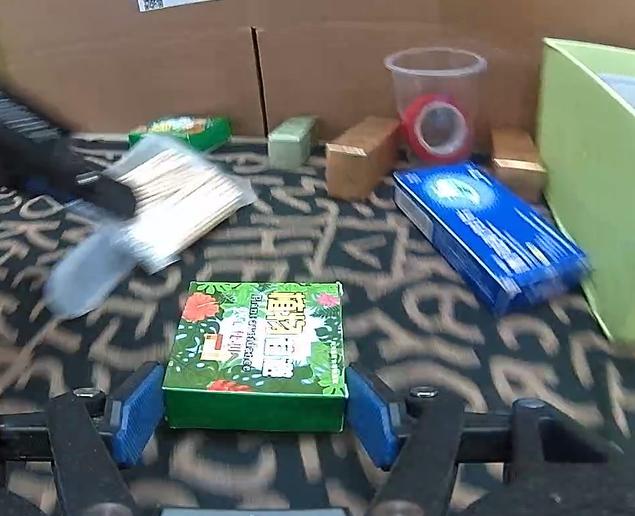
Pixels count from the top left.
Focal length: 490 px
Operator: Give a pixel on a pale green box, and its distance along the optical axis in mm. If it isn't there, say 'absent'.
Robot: (290, 139), 324 mm
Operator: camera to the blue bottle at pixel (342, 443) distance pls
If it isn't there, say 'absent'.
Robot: absent
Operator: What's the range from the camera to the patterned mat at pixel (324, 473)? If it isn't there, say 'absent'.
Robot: 147 mm
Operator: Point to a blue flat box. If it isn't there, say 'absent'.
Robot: (483, 228)
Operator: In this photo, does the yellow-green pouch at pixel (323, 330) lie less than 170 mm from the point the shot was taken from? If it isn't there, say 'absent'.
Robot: absent
